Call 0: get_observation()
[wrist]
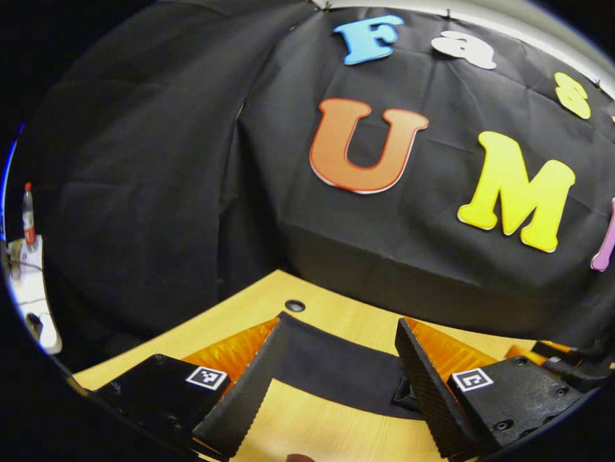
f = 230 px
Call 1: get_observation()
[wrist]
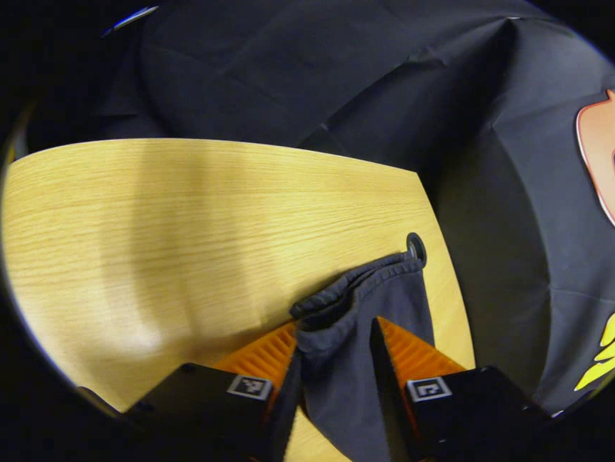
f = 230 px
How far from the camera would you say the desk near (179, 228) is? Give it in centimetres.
11.8
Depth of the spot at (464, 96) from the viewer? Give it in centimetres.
28.7
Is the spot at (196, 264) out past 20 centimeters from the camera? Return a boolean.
False
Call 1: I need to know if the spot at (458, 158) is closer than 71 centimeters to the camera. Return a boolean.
True
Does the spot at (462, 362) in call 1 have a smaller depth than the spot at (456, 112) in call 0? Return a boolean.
True
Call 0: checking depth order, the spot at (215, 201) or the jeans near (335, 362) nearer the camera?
jeans near (335, 362)
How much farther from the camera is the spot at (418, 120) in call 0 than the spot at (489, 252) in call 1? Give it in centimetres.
18.3
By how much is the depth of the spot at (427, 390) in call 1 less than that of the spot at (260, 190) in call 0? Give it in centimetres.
63.2
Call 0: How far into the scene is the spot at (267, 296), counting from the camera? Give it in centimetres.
56.4
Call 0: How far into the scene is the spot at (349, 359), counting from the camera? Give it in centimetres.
37.3
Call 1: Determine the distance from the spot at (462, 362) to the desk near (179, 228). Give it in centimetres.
50.0
